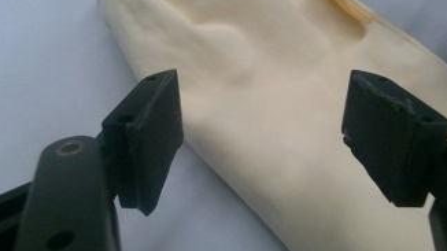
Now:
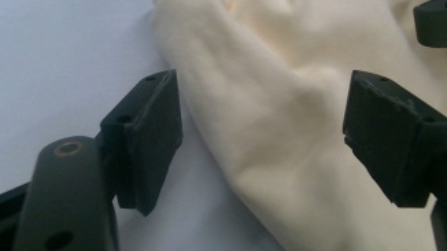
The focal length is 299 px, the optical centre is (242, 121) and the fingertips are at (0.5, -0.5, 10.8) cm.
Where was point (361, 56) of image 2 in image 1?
[248, 17]
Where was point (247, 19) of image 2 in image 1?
out of view
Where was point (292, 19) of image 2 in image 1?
out of view
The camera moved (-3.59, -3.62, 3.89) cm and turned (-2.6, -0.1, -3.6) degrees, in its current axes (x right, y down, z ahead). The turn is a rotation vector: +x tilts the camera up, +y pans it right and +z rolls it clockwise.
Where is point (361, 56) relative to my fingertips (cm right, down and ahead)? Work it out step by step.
Same point in image 1: (248, 17)
Lens distortion: small
Corrected for the turn = (248, 17) rotated by (2.6, 0.1, 3.6) degrees = (256, 2)
Disparity in x = 256 - 361 = -105 px
Pixels from centre = 256 - 242 = 14 px
Depth = (focal length * move right - pixels from centre * move ahead) / disparity = (299 * (-3.59) - 14 * 3.89) / (-105) = (-1073.41 - 54.46) / (-105) = -1127.87 / (-105) = 10.7 cm
Right of the camera = (x - centre x) * depth / focal length = (361 - 242) * 10.7 / 299 = 4.3 cm
Down from the camera = (y - centre y) * depth / focal length = (56 - 121) * 10.7 / 299 = -2.3 cm
Offset = (right, down, depth) - fingertips = (4.3, -2.3, 10.7) - (0.5, -0.5, 10.8) = (3.8, -1.8, -0.1) cm
Would the fingertips close on that exact spot? maybe
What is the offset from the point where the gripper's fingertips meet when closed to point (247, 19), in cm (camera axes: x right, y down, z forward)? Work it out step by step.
Same point in image 1: out of view, so can't triangulate
Estimated depth ≈ 9.4 cm
Right of the camera = (x - centre x) * depth / focal length = (247 - 242) * 9.4 / 299 = 0.2 cm
Down from the camera = (y - centre y) * depth / focal length = (19 - 121) * 9.4 / 299 = -3.2 cm
Offset = (right, down, depth) - fingertips = (0.2, -3.2, 9.4) - (0.5, -0.5, 10.8) = (-0.3, -2.7, -1.4) cm
Would the fingertips close on that exact spot? no
